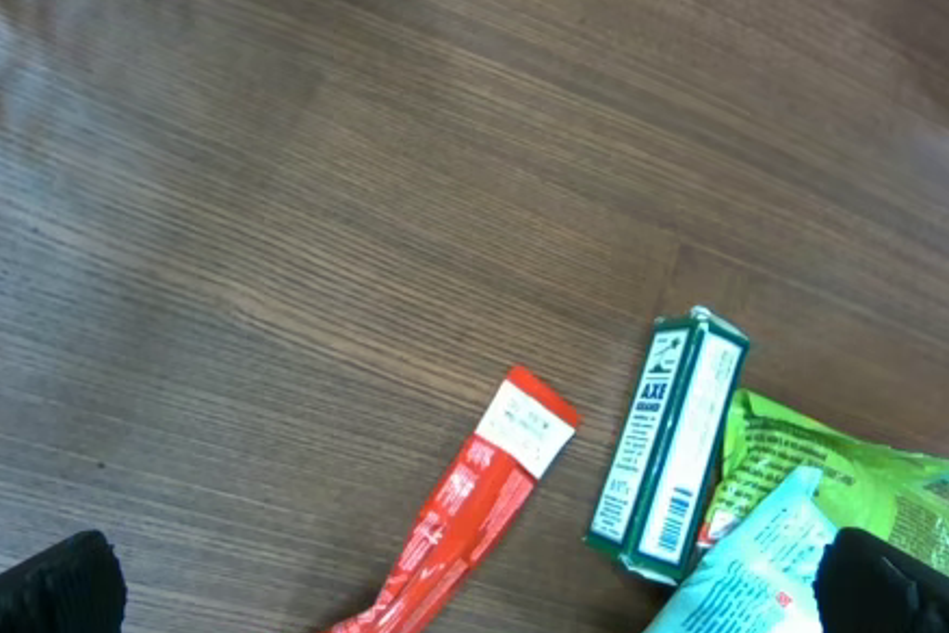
In a per-half count of items, which half's total, left or right, does the green bag seen at 908,495 not add to?
(a) left
(b) right
Answer:
(a)
If the photo were flipped horizontally, which side would the green box seen at 653,504 be on, left or right?
(a) left
(b) right
Answer:
(a)
Should someone behind the camera, looking the same way, grab the green bag seen at 908,495 with their left or right hand if they want to reach across their body?
(a) right
(b) left
Answer:
(b)
Suppose a robot must pull the green box seen at 653,504, not push it, so it ends up further off-centre in the image. Which side of the green box seen at 653,504 should the gripper hold, right or left?
(a) right
(b) left
Answer:
(a)
